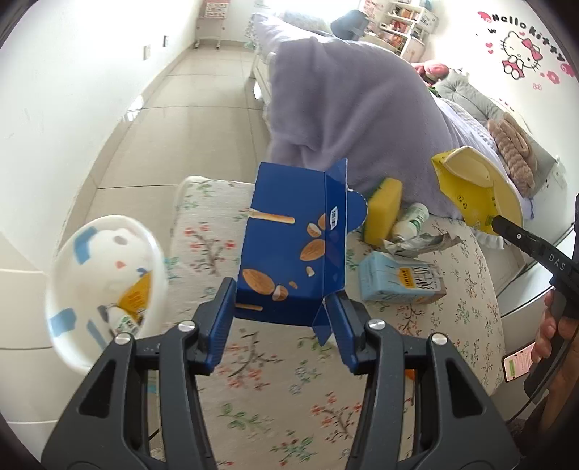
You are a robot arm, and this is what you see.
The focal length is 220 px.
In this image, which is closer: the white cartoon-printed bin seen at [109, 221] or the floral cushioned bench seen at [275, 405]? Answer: floral cushioned bench
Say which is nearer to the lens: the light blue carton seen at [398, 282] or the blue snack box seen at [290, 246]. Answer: blue snack box
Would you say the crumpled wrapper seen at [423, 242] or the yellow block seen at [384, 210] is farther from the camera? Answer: yellow block
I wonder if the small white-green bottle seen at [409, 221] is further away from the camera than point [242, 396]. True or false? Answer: True
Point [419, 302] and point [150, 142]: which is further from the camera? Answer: point [150, 142]
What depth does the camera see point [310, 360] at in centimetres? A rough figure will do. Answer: 18
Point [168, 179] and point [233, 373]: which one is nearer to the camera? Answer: point [233, 373]
